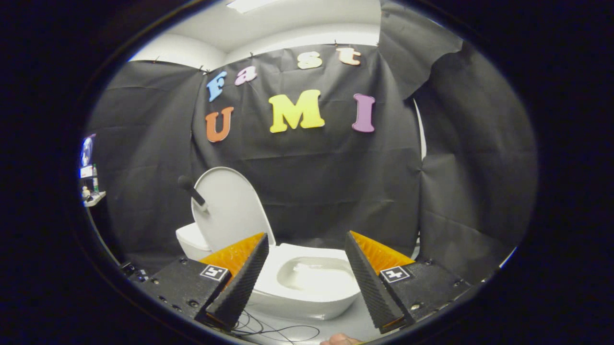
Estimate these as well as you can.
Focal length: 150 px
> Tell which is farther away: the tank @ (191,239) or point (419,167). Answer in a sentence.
Point (419,167) is deeper.
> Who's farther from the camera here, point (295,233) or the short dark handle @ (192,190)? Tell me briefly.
Probably point (295,233).
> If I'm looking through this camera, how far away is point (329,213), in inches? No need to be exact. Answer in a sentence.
It's 44 inches away.
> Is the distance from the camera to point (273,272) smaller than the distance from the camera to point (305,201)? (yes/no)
yes
